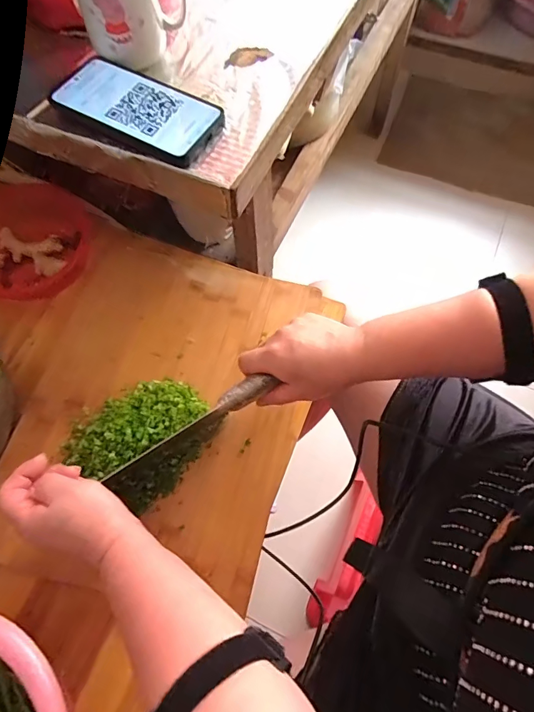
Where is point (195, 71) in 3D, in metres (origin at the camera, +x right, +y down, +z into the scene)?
(-0.076, -0.301, 0.433)

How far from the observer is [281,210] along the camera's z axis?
71.0 cm

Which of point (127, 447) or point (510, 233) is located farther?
point (510, 233)

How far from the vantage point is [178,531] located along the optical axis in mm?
415

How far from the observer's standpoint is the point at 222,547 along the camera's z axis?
0.413 m

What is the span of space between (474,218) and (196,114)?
1.313 meters

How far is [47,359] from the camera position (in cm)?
49.0

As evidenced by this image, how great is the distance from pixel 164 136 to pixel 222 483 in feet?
1.148

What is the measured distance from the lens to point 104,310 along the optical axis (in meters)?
0.508

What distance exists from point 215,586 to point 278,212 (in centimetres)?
56.7

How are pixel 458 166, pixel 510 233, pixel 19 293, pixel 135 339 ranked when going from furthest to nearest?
pixel 458 166 → pixel 510 233 → pixel 19 293 → pixel 135 339

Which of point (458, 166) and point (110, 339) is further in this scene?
point (458, 166)

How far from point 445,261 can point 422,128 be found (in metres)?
0.514

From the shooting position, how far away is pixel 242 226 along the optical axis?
1.973ft

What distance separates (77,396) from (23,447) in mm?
76

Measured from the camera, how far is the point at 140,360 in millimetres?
486

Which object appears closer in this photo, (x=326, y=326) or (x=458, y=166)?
(x=326, y=326)

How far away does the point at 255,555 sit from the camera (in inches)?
16.32

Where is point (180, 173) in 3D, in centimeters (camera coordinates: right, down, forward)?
(-8.0, -16.9, 37.8)

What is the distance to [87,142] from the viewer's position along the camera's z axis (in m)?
0.398

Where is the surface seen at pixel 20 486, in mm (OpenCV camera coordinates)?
(-214, 113, 355)

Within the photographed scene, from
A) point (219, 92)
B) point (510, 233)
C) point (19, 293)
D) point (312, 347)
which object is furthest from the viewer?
point (510, 233)

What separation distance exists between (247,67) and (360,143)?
131.7cm
